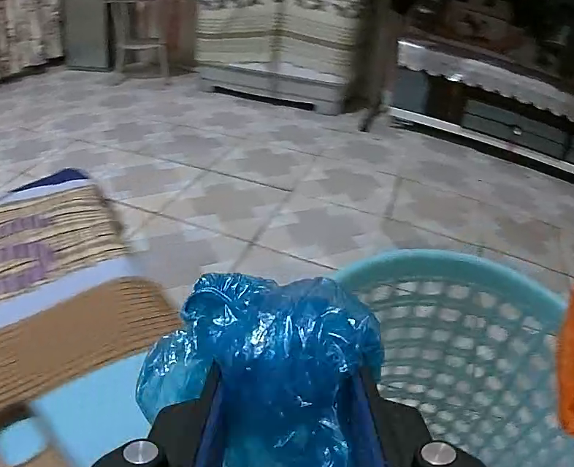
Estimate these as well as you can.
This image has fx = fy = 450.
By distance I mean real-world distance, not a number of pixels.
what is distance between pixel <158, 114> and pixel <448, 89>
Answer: About 127.8 cm.
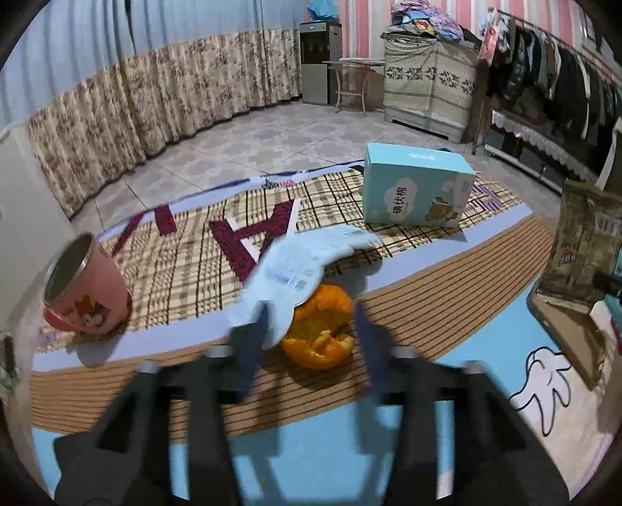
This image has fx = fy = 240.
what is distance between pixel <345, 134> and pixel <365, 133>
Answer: About 16.4 cm.
